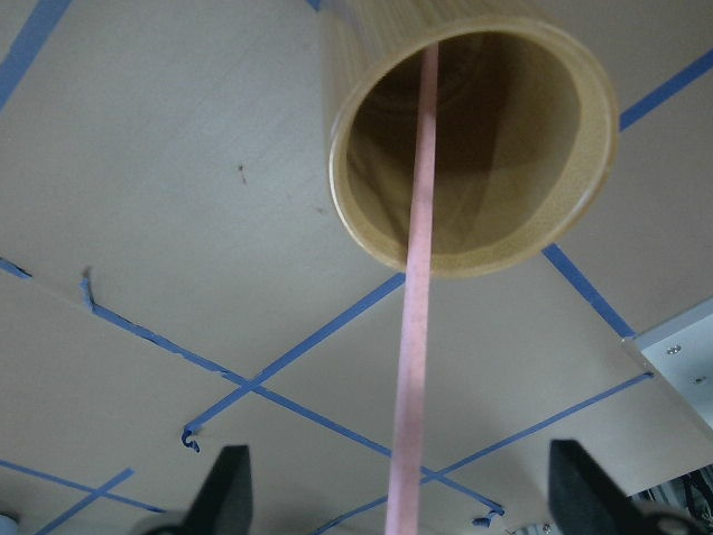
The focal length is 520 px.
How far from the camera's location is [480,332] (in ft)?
1.290

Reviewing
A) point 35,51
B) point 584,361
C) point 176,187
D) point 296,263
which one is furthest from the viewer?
point 584,361

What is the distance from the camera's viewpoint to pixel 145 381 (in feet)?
1.327

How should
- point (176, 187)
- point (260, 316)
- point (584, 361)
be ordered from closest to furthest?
point (176, 187) < point (260, 316) < point (584, 361)

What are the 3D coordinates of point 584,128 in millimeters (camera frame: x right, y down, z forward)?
(64, -39, 147)

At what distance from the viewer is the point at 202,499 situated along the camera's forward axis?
0.117 m

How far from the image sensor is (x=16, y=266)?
0.319m

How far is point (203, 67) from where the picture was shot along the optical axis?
24.7cm

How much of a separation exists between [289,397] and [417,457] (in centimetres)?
31.8

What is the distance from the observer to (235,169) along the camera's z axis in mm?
286

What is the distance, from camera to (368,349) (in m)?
0.397

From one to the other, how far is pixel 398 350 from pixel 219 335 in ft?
0.441

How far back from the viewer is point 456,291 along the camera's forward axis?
1.186ft

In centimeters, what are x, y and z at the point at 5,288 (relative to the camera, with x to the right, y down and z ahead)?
(-22.4, 1.4, 33.1)

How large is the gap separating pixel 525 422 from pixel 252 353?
26.6 cm

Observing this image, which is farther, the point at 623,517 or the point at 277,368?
the point at 277,368

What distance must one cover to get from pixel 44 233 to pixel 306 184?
157 millimetres

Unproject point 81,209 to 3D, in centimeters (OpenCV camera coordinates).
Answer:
(-15.6, -3.3, 29.5)

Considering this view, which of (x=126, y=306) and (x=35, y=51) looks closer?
(x=35, y=51)

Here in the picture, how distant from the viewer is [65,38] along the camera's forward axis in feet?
0.768

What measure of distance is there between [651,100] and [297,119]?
18.7 centimetres

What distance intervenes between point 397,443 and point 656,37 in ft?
0.789

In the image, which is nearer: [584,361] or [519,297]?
[519,297]
